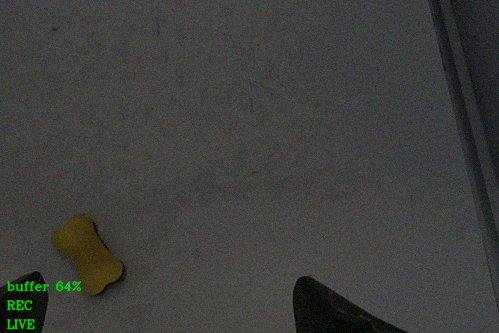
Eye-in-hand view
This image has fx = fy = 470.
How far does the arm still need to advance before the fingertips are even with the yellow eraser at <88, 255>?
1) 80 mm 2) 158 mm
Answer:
2
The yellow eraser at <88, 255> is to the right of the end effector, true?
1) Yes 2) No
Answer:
2
